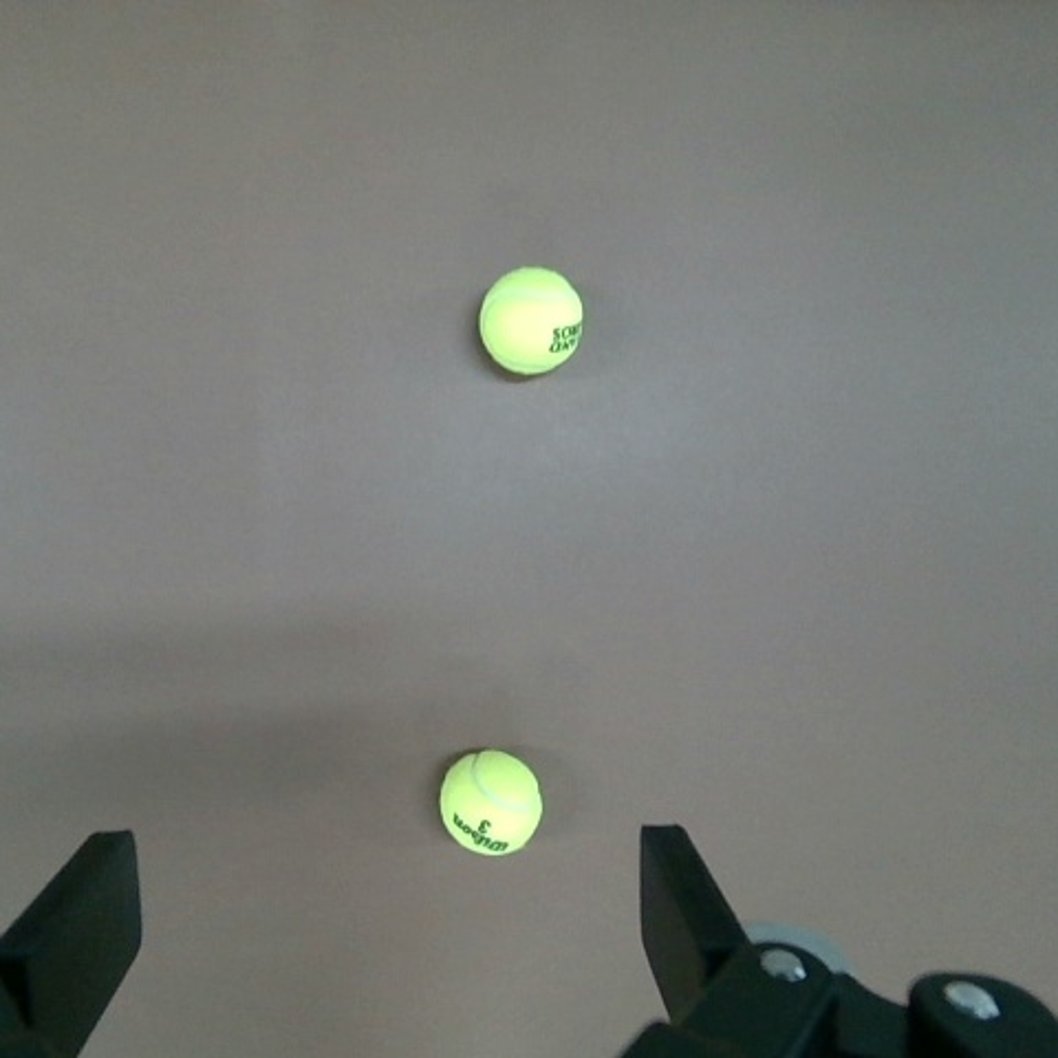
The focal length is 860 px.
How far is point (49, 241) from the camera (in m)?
0.580
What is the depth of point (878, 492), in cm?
59.6
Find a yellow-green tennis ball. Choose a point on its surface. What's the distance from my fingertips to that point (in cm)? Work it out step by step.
Where the fingertips would meet: at (389, 843), depth ~ 16.4 cm
Yellow-green tennis ball: at (532, 314), depth ~ 52.5 cm
Ahead = object depth - fingertip depth = 52.5 - 16.4 = 36.1 cm
Right of the fingertips ~ 6.4 cm
Down from the fingertips ~ -19.4 cm
Distance = sqrt(ahead**2 + right**2 + down**2) = sqrt(36.1**2 + 6.4**2 + (-19.4)**2) = 41.5 cm
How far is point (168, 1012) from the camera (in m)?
0.599
